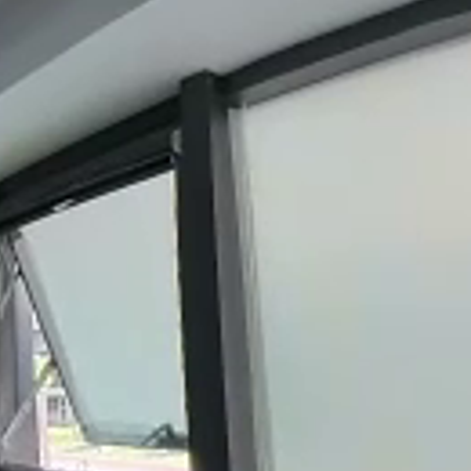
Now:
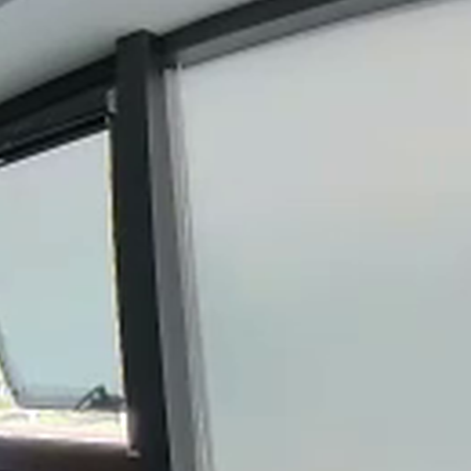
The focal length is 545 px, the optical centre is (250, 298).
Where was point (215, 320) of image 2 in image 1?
[280, 360]
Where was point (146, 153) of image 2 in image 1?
[210, 192]
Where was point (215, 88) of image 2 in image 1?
[277, 126]
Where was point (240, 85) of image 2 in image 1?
[302, 122]
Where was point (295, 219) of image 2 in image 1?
[360, 256]
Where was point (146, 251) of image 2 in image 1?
[210, 290]
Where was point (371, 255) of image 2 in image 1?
[439, 293]
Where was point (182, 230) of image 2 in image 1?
[247, 268]
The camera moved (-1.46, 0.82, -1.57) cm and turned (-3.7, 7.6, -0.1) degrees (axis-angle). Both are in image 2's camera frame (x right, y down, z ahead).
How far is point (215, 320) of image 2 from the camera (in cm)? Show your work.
In image 1: (280, 360)
Lens distortion: small
With the camera's turn undone = (280, 360) rotated by (3.7, -7.6, 0.1) degrees = (208, 325)
Disparity in x = 208 − 215 = -7 px, too small to triangulate
Estimated depth ≈ 106.1 cm
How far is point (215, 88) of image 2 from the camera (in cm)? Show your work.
In image 1: (277, 126)
Lens distortion: too large to triangulate
Estimated depth ≈ 105.6 cm
